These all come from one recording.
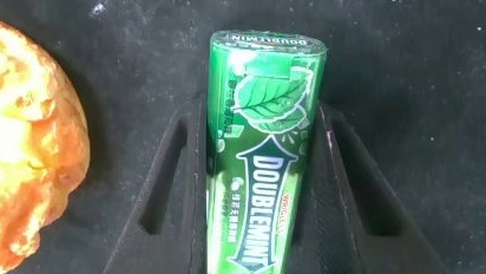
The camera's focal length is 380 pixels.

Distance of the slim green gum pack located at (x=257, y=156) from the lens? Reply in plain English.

The camera is separated from the slim green gum pack located at (x=257, y=156) by 111 mm.

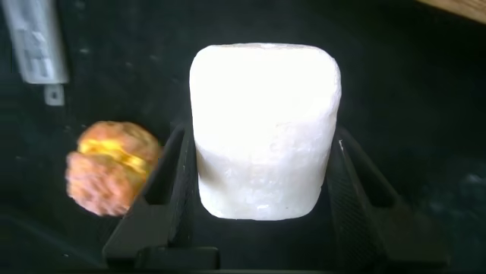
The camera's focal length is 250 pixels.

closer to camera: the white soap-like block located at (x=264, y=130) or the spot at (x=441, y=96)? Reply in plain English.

Of the spot at (x=441, y=96) and the white soap-like block located at (x=264, y=130), the one nearer the lens is the white soap-like block located at (x=264, y=130).

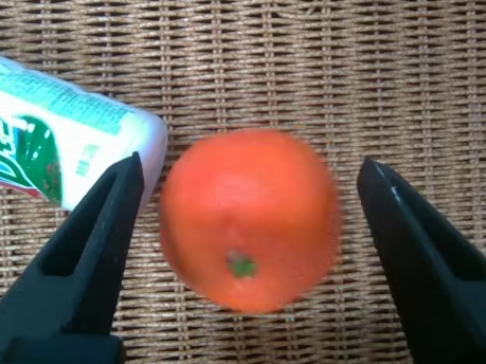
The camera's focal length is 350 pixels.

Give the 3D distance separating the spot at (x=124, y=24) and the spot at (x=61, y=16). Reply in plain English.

In the real scene, the spot at (x=124, y=24) and the spot at (x=61, y=16) are separated by 33 mm, point to point.

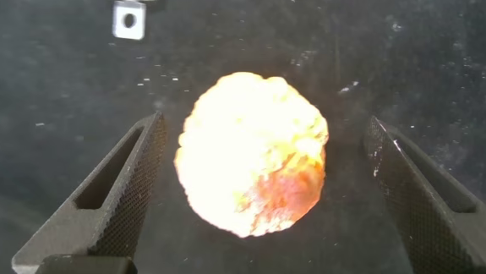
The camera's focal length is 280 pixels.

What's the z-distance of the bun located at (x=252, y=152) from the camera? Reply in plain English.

The distance between the lens and the bun located at (x=252, y=152) is 111 mm.

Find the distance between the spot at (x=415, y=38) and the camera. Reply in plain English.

The depth of the spot at (x=415, y=38) is 131 mm.

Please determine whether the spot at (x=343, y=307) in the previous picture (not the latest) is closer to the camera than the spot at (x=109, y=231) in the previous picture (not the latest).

No.

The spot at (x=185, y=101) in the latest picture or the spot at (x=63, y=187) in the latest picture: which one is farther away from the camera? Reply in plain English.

Of the spot at (x=185, y=101) in the latest picture and the spot at (x=63, y=187) in the latest picture, the one with the larger depth is the spot at (x=63, y=187) in the latest picture.

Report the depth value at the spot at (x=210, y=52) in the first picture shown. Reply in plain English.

The image puts the spot at (x=210, y=52) in the first picture shown at a depth of 105 mm.

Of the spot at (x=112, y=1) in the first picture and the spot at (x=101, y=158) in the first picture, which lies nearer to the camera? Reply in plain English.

Of the spot at (x=112, y=1) in the first picture and the spot at (x=101, y=158) in the first picture, nearest the camera position is the spot at (x=112, y=1) in the first picture.

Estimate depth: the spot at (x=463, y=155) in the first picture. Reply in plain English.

Along the camera's viewing axis, the spot at (x=463, y=155) in the first picture is 128 mm out.

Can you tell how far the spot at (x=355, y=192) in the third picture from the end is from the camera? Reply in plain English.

The scene depth at the spot at (x=355, y=192) in the third picture from the end is 91 mm.

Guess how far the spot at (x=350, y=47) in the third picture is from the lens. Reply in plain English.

Seen from the camera, the spot at (x=350, y=47) in the third picture lies at a depth of 195 mm.

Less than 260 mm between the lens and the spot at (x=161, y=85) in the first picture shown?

Yes.

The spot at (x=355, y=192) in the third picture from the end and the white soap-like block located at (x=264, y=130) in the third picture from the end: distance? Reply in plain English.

Measured point to point, the spot at (x=355, y=192) in the third picture from the end and the white soap-like block located at (x=264, y=130) in the third picture from the end are 42 mm apart.

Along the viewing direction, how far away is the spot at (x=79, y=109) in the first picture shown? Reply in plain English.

The distance between the lens and the spot at (x=79, y=109) in the first picture shown is 113 mm.

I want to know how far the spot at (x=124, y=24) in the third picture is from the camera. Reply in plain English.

In camera coordinates, the spot at (x=124, y=24) in the third picture has a depth of 180 mm.

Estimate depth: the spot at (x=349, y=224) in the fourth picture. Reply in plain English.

Relative to the camera, the spot at (x=349, y=224) in the fourth picture sits at a depth of 166 mm.

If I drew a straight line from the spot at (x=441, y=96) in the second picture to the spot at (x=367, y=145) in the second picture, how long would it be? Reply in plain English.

From the spot at (x=441, y=96) in the second picture to the spot at (x=367, y=145) in the second picture it is 56 mm.

